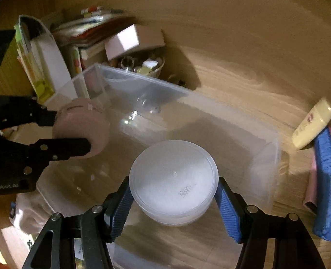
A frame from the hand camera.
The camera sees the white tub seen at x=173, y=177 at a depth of 10 cm.
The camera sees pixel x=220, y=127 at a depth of 15 cm.
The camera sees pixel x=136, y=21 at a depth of 21 cm.
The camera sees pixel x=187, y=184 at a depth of 9 cm.
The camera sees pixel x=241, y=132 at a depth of 14 cm.
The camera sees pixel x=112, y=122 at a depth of 22 cm.
